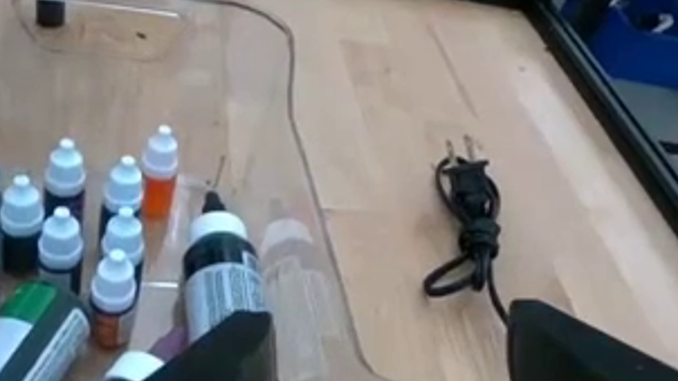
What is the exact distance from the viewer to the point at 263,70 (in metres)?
0.497

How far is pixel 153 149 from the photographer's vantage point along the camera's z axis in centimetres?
33.5

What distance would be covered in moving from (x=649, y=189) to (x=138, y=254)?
36.6 centimetres

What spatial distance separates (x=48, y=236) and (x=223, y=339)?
0.777 ft

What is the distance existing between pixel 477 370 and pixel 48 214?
0.213m

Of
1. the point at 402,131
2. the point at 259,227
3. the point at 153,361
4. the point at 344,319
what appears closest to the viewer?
the point at 153,361

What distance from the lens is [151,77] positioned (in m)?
0.456

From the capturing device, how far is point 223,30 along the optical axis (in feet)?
1.718

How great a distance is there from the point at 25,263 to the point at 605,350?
281mm

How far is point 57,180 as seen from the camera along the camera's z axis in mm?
314

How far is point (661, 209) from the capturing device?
500 millimetres

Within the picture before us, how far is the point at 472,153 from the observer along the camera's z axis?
491mm

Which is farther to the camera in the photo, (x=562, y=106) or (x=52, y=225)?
(x=562, y=106)

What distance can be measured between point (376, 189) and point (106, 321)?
0.190 meters

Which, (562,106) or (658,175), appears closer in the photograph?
(658,175)

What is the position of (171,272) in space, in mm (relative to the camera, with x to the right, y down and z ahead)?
(-79, 39, 340)

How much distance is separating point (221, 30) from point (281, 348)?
0.277 meters

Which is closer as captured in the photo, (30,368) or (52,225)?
(30,368)

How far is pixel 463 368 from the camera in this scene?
348 mm

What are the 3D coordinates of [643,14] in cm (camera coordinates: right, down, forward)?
(114.3, -66.2, 276.8)

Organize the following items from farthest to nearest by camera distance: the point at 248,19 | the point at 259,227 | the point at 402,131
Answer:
the point at 248,19 → the point at 402,131 → the point at 259,227

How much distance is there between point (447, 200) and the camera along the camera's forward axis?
43.5 cm

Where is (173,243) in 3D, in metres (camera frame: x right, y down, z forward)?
(-0.081, 0.026, 0.355)
